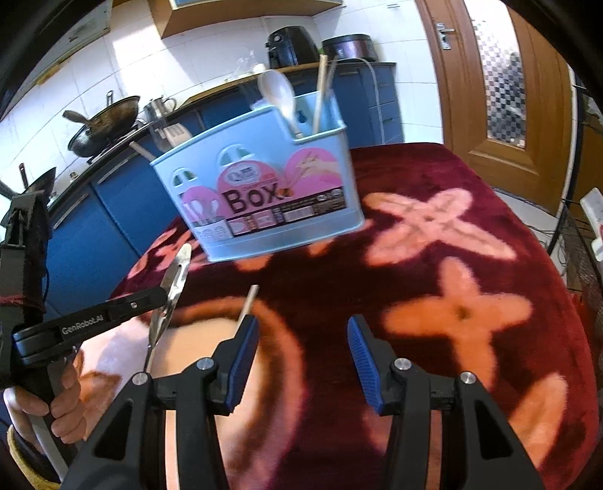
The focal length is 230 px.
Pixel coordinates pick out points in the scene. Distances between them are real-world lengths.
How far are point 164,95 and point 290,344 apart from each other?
1.24 meters

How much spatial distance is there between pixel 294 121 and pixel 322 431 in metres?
0.25

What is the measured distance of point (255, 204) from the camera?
0.21 meters

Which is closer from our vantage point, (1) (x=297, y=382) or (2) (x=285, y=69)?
(1) (x=297, y=382)

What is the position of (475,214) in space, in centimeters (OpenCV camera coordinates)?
(18.3, -5.0, 19.1)

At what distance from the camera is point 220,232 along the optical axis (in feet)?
0.77

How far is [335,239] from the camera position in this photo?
22.2cm

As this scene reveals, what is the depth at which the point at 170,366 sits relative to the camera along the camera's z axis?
15.7cm

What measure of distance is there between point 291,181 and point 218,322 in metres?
0.14

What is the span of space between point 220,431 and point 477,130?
1581 millimetres

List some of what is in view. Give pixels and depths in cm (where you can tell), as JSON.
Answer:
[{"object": "utensil", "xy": [172, 286], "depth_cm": 18.3}, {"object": "dark red floral plush cloth", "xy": [433, 264], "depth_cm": 16.2}, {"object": "wok", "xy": [101, 124]}, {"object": "white spoon", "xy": [280, 96], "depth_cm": 18.4}, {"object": "wooden door", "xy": [501, 75]}]

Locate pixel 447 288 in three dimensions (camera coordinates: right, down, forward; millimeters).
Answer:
(102, 19, 140)

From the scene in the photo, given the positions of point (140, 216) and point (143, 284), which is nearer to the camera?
point (143, 284)

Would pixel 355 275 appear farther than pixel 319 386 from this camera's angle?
Yes

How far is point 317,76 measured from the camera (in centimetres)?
73.0

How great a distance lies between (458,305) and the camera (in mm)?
127

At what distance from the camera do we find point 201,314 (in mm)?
193

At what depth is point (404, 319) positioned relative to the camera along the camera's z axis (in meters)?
0.14
